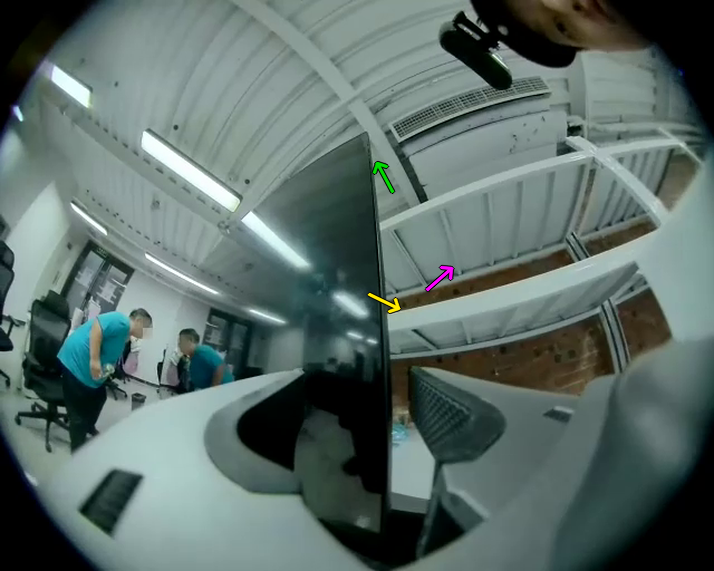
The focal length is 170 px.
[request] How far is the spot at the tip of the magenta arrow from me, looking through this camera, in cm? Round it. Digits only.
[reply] 91
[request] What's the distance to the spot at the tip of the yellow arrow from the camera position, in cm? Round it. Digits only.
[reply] 118
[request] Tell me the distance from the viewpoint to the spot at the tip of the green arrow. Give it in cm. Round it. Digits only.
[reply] 128
